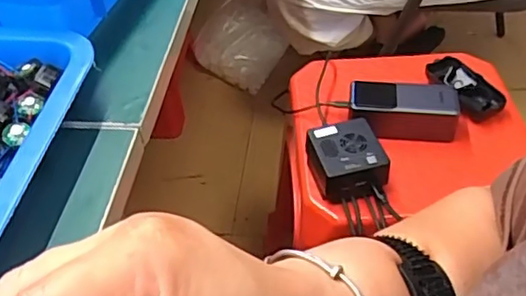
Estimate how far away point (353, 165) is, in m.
0.622
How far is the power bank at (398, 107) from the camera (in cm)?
70.4
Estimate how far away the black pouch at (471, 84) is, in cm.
74.8
